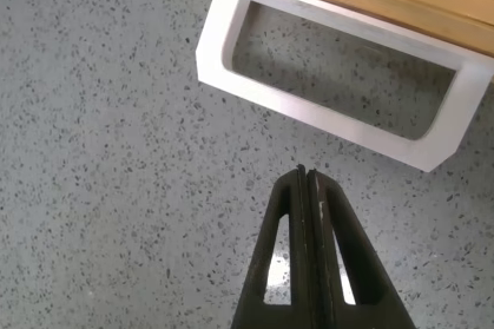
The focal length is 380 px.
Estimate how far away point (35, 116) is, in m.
0.292
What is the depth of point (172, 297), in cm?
28.0
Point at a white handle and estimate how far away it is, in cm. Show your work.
Pixel: (423, 153)
Opposite edges: (204, 26), (470, 118)
Size in pixels = √((470 - 204)² + (118 - 26)²) = 281 px
Physical size ≈ 14.4 cm
Distance = focal length · physical size / size in pixels = 380 · 14.4 / 281 = 19.5 cm
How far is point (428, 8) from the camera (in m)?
0.147
